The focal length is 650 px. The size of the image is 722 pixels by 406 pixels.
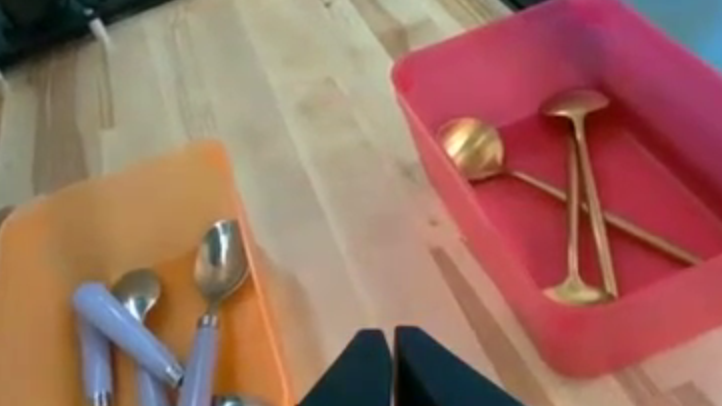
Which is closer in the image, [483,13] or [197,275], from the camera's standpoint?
[197,275]

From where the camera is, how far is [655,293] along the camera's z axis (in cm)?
23.3

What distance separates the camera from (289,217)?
0.387 metres

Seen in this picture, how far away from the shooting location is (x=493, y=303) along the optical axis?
1.039ft

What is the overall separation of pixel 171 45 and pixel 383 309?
35.1 centimetres

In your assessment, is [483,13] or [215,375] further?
[483,13]

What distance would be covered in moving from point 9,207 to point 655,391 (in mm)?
423

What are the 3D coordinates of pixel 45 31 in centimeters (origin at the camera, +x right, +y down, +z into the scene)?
(-29.2, -15.9, 59.3)

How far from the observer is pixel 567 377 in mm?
283

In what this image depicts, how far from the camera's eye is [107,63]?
22.27 inches

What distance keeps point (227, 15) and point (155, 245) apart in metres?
0.279

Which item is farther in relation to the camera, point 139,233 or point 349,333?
point 139,233

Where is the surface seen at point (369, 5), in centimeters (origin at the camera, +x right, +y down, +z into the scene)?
(0.6, -15.9, 53.6)

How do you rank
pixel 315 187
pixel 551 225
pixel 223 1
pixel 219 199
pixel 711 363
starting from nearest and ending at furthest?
pixel 711 363 → pixel 551 225 → pixel 219 199 → pixel 315 187 → pixel 223 1

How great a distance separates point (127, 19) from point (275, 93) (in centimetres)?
22.9

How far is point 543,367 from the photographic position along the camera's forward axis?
11.34 inches

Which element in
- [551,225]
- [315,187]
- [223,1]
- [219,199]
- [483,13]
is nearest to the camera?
[551,225]

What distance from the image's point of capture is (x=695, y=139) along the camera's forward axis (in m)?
0.323

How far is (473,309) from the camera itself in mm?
316

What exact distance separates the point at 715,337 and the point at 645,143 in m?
0.118

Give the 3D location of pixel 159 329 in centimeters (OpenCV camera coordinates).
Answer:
(-11.1, 6.9, 34.6)

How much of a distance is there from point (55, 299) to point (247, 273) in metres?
0.109

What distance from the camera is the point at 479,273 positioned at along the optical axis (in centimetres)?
33.1
